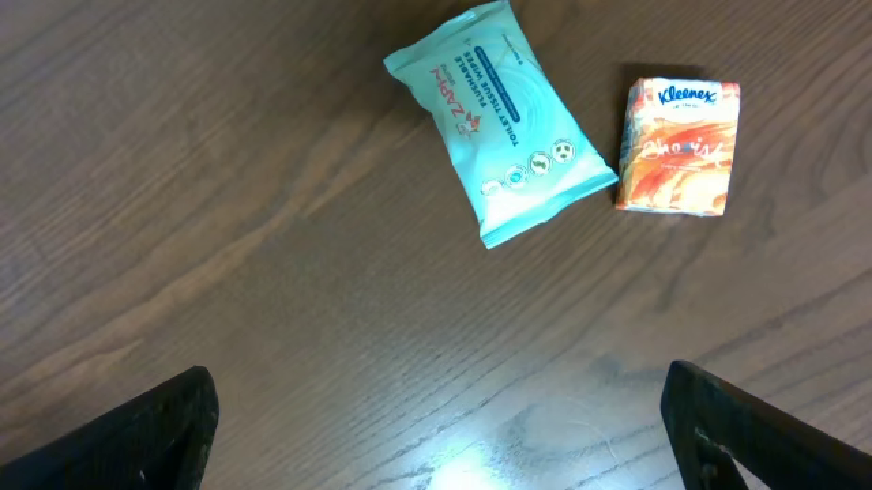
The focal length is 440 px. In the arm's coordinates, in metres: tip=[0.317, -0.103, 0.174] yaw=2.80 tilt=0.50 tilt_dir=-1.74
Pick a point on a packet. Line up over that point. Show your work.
Packet: pixel (683, 110)
Spot straight below the gripper: (461, 317)
Gap right in the image ≈ 0.121 m
Gap up in the image ≈ 0.116 m
Image right, in the arm's axes = (cos(yaw), sin(yaw)) = (cos(2.80), sin(2.80)) = (-0.942, 0.335)
Image up, in the arm's axes = (-sin(yaw), cos(yaw)) = (-0.335, -0.942)
Move = gap right · image right + gap up · image up = 0.121 · (-0.942, 0.335) + 0.116 · (-0.335, -0.942) = (-0.153, -0.069) m
Goal = tip + move = (0.317, -0.103) + (-0.153, -0.069) = (0.164, -0.172) m
Distance to move = √((-0.153)² + (-0.069)²) = 0.168 m
Lined up before moving (within 0.02 m)? 0.168 ≥ 0.02, so no
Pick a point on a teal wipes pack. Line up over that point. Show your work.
Teal wipes pack: pixel (532, 168)
Spot straight below the gripper: (461, 317)
Gap right in the image ≈ 0.041 m
Gap up in the image ≈ 0.088 m
Image right, in the arm's axes = (cos(yaw), sin(yaw)) = (cos(2.80), sin(2.80)) = (-0.942, 0.335)
Image up, in the arm's axes = (-sin(yaw), cos(yaw)) = (-0.335, -0.942)
Move = gap right · image right + gap up · image up = 0.041 · (-0.942, 0.335) + 0.088 · (-0.335, -0.942) = (-0.068, -0.069) m
Goal = tip + move = (0.317, -0.103) + (-0.068, -0.069) = (0.249, -0.172) m
Distance to move = √((-0.068)² + (-0.069)²) = 0.097 m
Lined up before moving (within 0.02 m)? 0.097 ≥ 0.02, so no
